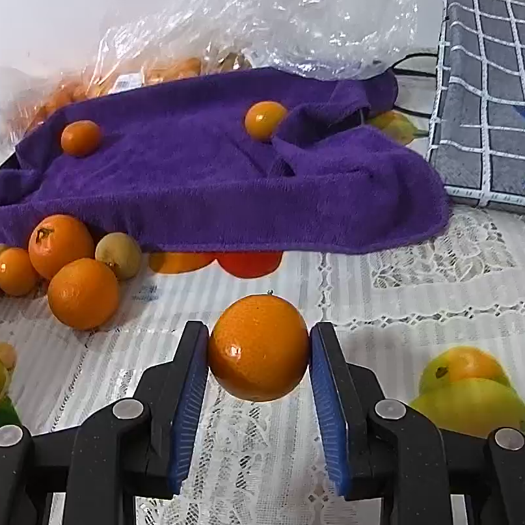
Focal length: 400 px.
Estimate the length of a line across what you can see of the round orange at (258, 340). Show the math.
Actual size ≈ 3.2 cm
Edges: (258, 295), (258, 401)
Size in the image = 401 − 295 = 106 px
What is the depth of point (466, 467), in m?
0.061
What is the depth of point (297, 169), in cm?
23.4
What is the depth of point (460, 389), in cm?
13.8
